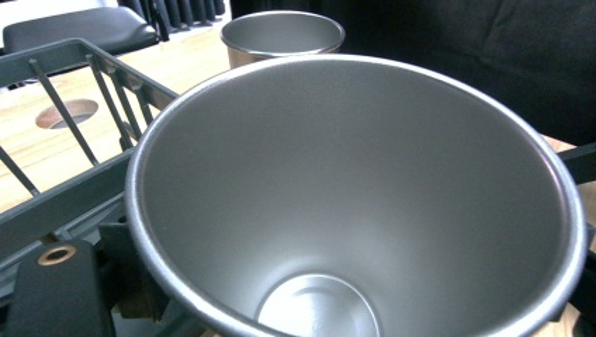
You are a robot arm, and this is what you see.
Q: Judge whether pixel [408, 37] lies more than 48 cm away from the camera. (yes/no)
A: Yes
Q: Estimate the camera's range to pixel [187, 28]. Round it.
A: 207 cm
Q: In this picture, how far from the camera is pixel [114, 172]? Round it.
A: 7 cm
Q: Tell me the distance from the camera to pixel [38, 215]. Round it.
A: 6 cm
